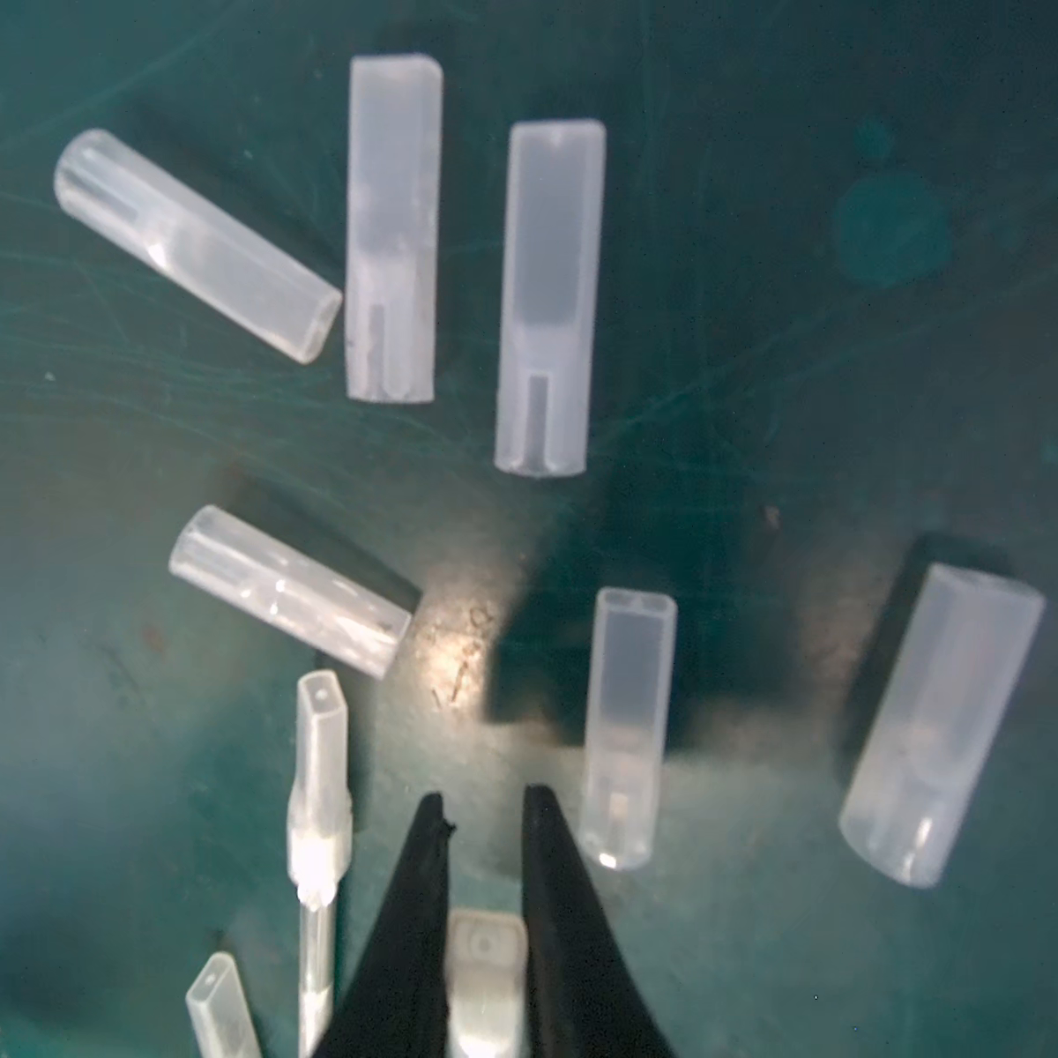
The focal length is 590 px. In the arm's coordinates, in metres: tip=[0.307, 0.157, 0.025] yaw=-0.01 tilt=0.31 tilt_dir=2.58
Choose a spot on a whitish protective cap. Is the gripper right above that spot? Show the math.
Whitish protective cap: at (484, 979)
Going straight down, the gripper lands at: (500, 761)
Gap right in the picture ≈ 0.007 m (as if seen from straight overhead; perspective puts the point's pixel left of the landing spot)
Gap up in the picture ≈ 0.001 m
Picture right, in the arm's axes = (cos(yaw), sin(yaw)) = (cos(-0.01), sin(-0.01)) = (1.000, -0.010)
Picture up, in the arm's axes = (-sin(yaw), cos(yaw)) = (0.010, 1.000)
Move = gap right × picture right + gap up × picture up = 0.007 × (1.000, -0.010) + 0.001 × (0.010, 1.000) = (0.007, 0.001) m
New position = tip + move = (0.307, 0.157) + (0.007, 0.001) = (0.314, 0.158) m
Distance to move = √(0.007² + 0.001²) = 0.007 m
Lined up (within 0.02 m)? 0.007 < 0.02, so yes
